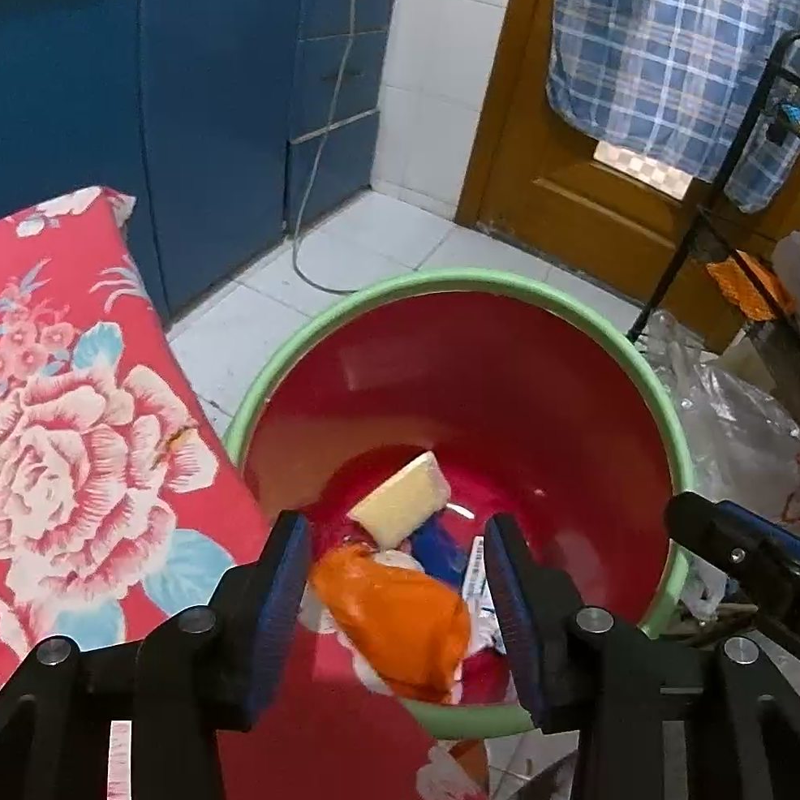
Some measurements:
> What's the overall length of the yellow sponge (cm)? No need to be exact.
Approx. 9 cm.
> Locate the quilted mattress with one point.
The camera can't see the quilted mattress from here.
> Find the wooden door and give the pixel.
(535, 148)
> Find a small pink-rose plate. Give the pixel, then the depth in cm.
I'd need a view that shows the small pink-rose plate, and this one doesn't.
> At which pixel can you see the red flowered tablecloth, and how far away, in cm?
(32, 424), 18 cm
